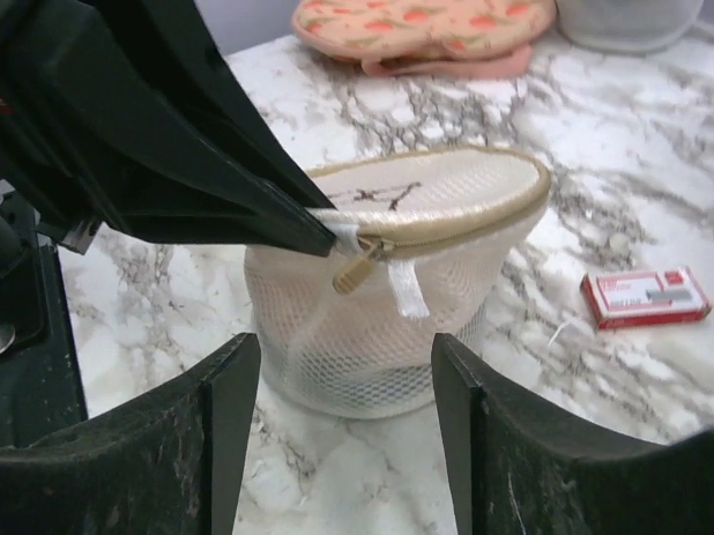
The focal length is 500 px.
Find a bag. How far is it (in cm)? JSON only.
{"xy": [434, 214], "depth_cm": 19.2}
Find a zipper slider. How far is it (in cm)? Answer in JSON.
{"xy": [356, 270], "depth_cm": 18.6}
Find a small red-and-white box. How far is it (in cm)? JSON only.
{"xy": [636, 299], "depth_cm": 33.0}
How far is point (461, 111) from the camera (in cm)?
51.1
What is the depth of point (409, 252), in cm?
18.9
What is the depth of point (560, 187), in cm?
42.7
